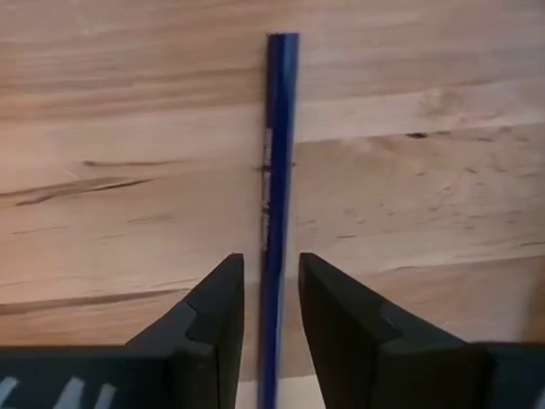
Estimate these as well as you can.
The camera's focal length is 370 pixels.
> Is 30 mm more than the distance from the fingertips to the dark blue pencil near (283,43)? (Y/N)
N.
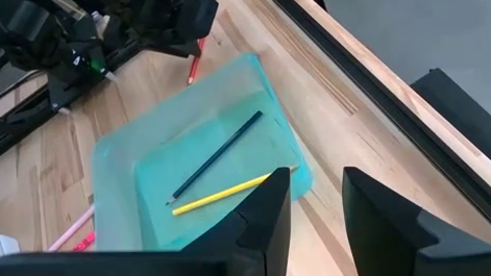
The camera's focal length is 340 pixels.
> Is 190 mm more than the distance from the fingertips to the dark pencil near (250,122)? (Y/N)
N.
